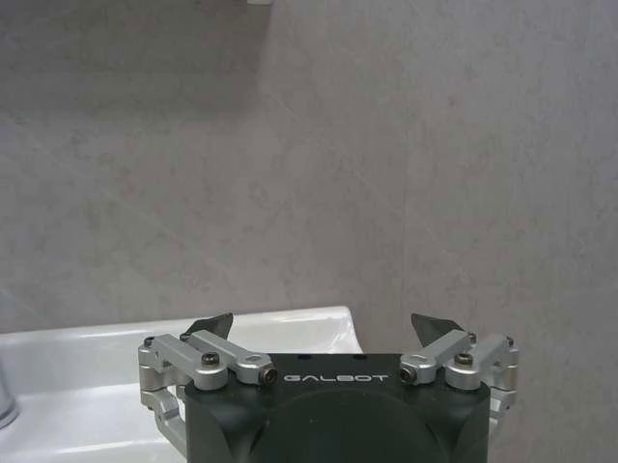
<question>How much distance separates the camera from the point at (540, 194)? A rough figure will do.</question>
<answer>The distance from the camera to the point at (540, 194) comes out to 51 cm.</answer>
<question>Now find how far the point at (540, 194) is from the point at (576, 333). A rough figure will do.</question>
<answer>The real-world distance between the point at (576, 333) and the point at (540, 194) is approximately 24 cm.</answer>
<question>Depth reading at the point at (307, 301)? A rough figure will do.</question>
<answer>From the viewpoint of this photo, the point at (307, 301) is 49 cm away.</answer>
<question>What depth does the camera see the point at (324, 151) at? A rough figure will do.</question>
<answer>The point at (324, 151) is at a depth of 45 cm.</answer>
